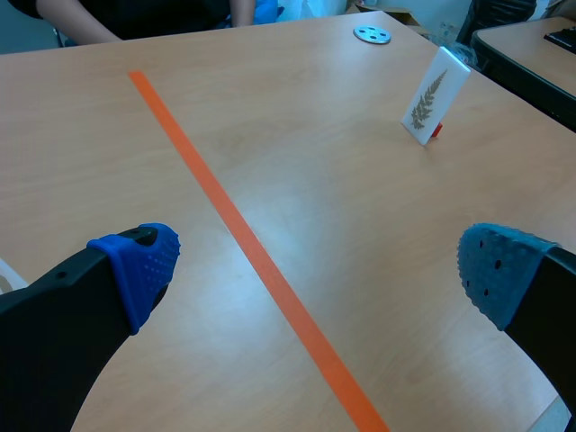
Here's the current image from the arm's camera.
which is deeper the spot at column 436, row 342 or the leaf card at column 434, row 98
the leaf card at column 434, row 98
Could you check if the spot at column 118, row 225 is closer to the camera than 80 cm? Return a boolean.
true
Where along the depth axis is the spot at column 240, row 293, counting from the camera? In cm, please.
around 30.7 cm
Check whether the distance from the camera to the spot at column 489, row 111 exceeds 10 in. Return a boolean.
true
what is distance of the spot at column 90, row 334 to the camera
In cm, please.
around 7.7 cm
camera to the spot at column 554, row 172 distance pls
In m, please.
around 0.474 m
